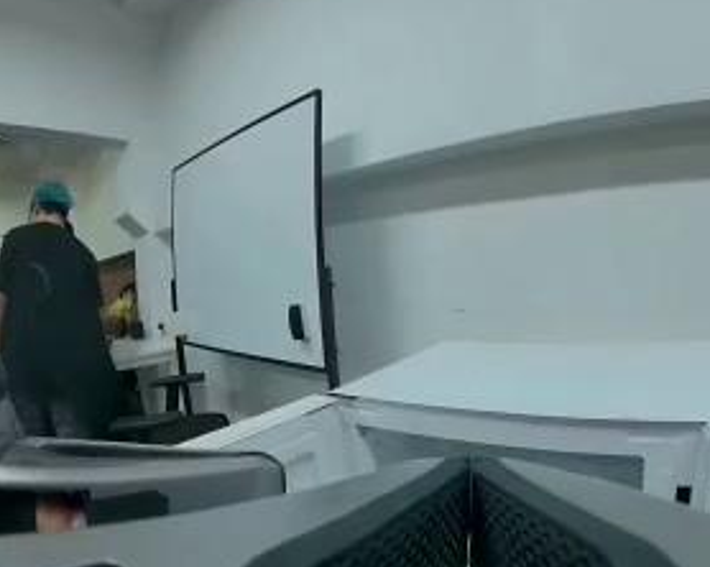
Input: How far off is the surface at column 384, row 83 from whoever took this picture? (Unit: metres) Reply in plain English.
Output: The camera is 1.23 m from the surface at column 384, row 83.
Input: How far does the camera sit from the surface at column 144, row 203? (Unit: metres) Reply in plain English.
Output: 2.99 m, roughly.
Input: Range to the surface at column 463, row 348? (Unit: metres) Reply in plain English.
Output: The depth is 0.54 m.
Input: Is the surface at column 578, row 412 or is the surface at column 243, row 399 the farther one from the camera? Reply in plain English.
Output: The farther one is the surface at column 243, row 399.
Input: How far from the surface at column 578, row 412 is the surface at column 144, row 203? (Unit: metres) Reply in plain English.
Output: 3.36 m
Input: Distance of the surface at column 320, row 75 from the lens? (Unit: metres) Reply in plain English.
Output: 1.47 m or so.
